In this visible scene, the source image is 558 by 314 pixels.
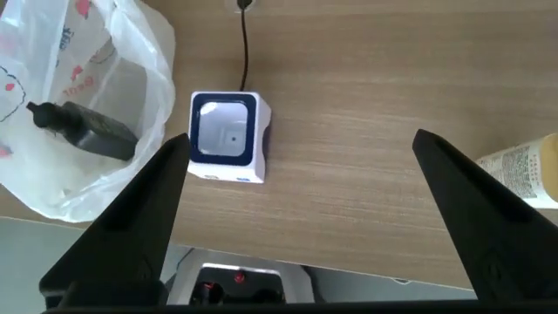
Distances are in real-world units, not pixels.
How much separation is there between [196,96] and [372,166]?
0.250 metres

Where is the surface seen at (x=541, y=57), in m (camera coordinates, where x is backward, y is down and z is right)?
(-0.369, -0.129, 0.344)

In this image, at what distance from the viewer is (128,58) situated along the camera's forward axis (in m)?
0.440

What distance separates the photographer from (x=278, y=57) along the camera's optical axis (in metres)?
0.439

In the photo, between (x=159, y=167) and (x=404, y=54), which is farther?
(x=404, y=54)

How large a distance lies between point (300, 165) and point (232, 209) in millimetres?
113

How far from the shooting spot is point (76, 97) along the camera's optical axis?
0.479 meters

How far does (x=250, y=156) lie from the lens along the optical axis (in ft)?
1.154

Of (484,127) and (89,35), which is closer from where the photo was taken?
(484,127)

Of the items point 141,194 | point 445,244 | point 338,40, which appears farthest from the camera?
point 338,40

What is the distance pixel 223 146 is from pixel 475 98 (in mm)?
336

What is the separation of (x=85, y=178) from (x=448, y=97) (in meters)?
0.536

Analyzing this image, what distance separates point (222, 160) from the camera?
0.355m

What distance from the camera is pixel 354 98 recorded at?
0.404 meters

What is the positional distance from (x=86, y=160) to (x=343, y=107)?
15.98 inches

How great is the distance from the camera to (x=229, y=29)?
46.4 centimetres

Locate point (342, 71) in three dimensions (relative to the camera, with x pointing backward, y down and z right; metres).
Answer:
(-0.416, -0.125, 0.094)

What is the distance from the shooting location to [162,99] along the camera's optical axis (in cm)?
40.9

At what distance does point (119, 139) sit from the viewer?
0.407m

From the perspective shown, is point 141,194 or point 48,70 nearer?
point 141,194

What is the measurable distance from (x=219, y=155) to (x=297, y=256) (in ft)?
0.542

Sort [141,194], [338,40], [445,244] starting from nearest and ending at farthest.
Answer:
[141,194] → [445,244] → [338,40]

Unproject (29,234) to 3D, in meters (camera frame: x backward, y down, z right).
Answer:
(-1.233, 0.339, -1.081)
